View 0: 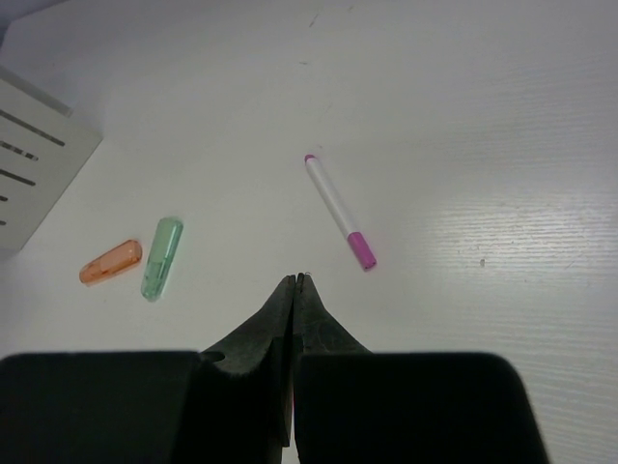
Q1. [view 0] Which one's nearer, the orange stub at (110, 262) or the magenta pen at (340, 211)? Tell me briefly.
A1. That would be the magenta pen.

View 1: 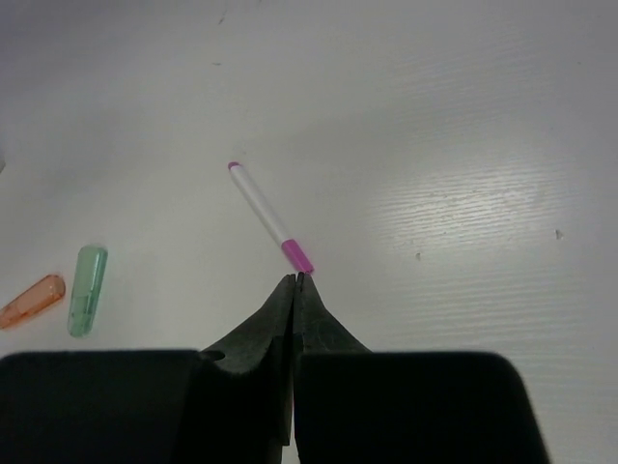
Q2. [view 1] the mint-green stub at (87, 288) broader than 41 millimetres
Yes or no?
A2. No.

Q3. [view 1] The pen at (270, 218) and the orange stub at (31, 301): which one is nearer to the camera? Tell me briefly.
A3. Closer: the pen

